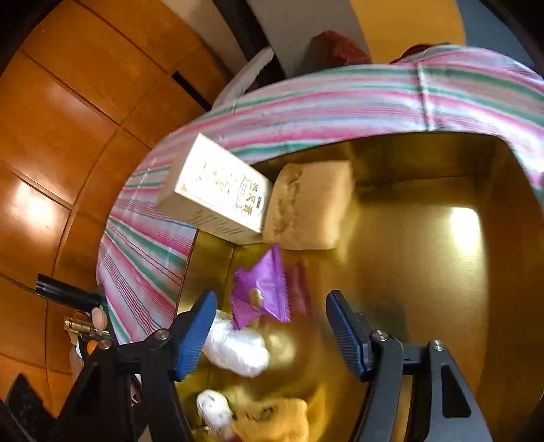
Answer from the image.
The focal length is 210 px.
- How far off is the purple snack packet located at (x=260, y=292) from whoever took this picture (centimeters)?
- 14.1 centimeters.
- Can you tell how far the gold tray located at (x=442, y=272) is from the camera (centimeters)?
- 10.9 centimeters.
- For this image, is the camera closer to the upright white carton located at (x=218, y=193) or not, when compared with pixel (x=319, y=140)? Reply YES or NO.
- YES.
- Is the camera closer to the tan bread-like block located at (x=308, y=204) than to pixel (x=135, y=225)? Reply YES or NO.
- YES.
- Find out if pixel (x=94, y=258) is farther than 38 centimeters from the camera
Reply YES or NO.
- YES.
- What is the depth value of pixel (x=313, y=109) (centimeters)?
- 24.4 centimeters.
